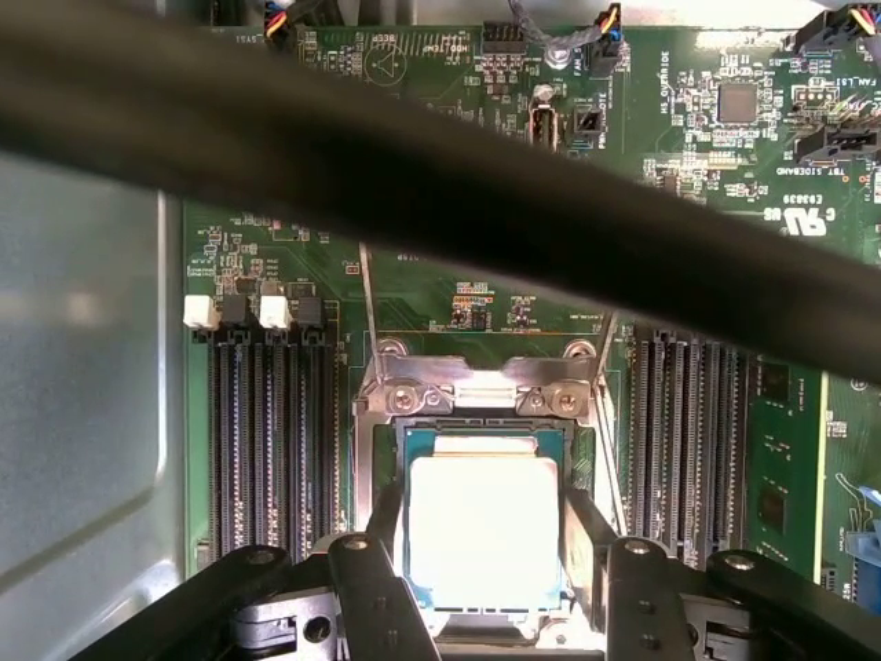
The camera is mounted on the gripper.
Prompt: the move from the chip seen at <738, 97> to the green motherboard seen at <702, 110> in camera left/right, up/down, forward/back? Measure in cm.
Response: Left by 1.0 centimetres / down by 0.4 centimetres / forward by 0.1 centimetres

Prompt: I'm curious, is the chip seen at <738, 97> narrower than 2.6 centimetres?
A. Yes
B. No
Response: A

